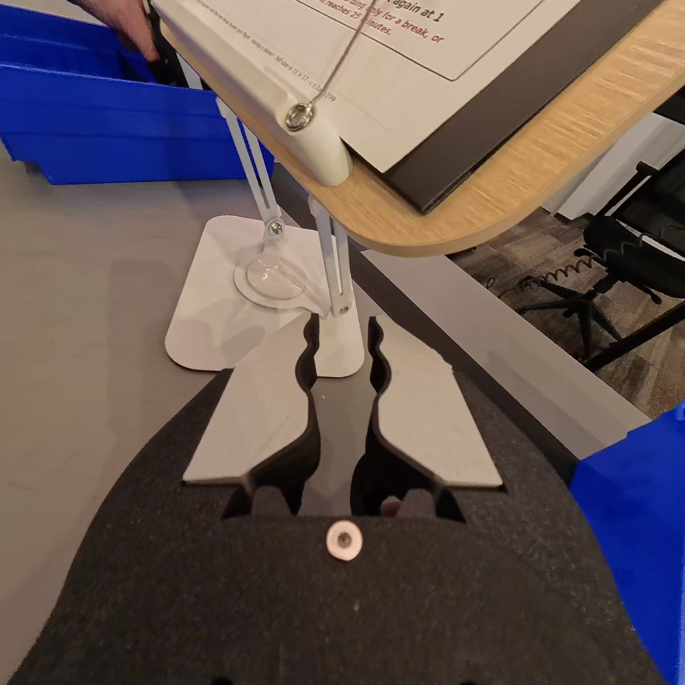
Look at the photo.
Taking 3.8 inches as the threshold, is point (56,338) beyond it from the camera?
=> yep
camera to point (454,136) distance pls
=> around 3.9 inches
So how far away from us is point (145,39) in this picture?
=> around 13.0 inches
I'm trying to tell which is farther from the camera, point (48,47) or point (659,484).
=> point (48,47)
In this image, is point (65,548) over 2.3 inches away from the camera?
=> yep
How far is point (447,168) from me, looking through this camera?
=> around 3.8 inches
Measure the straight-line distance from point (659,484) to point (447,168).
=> around 8.2 inches
